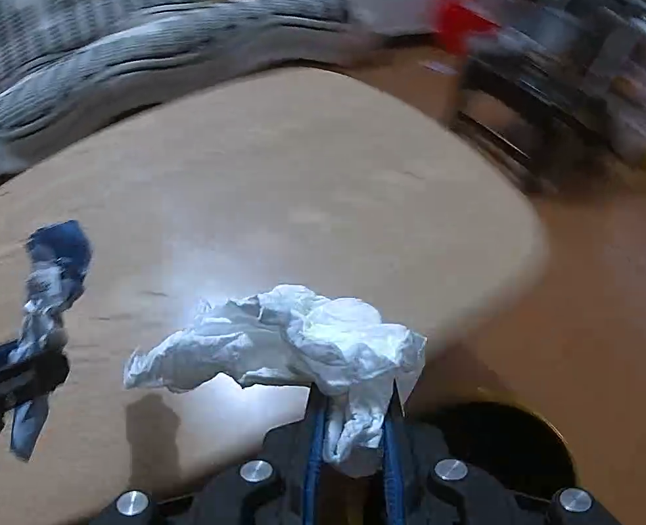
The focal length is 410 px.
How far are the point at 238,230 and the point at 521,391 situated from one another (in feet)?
1.890

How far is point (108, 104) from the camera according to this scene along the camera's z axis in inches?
32.80

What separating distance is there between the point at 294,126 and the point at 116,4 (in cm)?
118.7

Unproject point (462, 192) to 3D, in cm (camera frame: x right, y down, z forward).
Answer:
(11.9, -6.2, 33.0)

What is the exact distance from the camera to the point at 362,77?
1644mm

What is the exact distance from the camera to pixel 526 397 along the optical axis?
2.022 ft

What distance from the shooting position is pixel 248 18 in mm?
889

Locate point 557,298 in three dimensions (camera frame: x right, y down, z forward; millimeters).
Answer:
(499, 70, 754)

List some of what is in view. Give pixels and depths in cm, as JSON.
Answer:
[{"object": "crumpled white tissue", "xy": [286, 342], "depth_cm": 11.5}, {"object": "wrapper", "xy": [50, 286], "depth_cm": 16.2}]

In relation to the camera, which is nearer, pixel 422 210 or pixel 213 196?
pixel 422 210

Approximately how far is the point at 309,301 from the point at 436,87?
1.655 m

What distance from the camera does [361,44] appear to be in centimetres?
170.6

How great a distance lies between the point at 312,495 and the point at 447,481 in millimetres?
27

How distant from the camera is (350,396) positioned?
0.108 meters

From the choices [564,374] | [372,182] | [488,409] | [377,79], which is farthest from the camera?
[377,79]

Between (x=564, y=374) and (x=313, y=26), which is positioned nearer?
(x=564, y=374)

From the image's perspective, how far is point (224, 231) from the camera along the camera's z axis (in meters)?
0.321

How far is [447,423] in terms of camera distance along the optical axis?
41.1 cm
